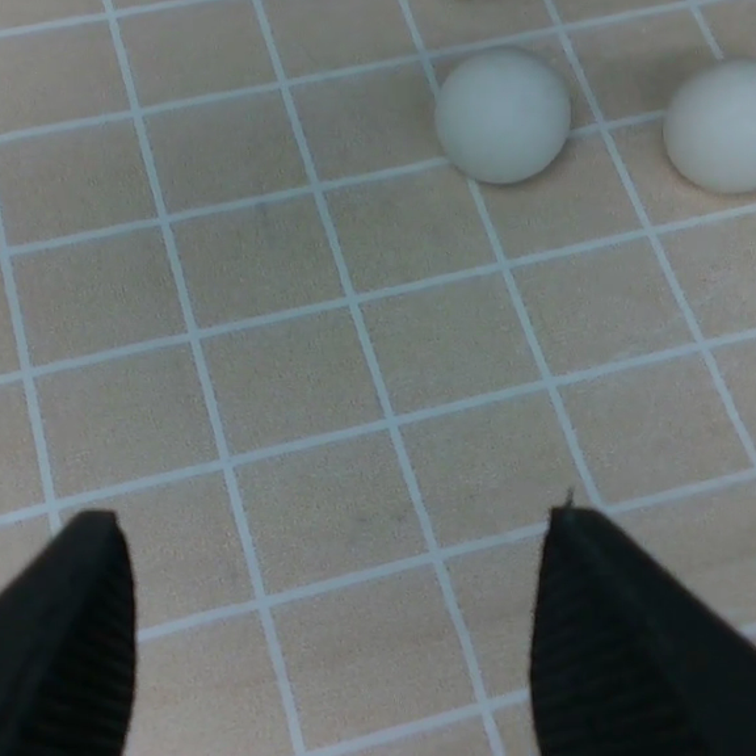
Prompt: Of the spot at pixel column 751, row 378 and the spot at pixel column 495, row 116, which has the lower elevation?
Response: spot at pixel column 751, row 378

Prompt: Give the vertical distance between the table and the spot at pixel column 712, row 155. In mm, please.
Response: 24

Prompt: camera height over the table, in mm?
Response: 309

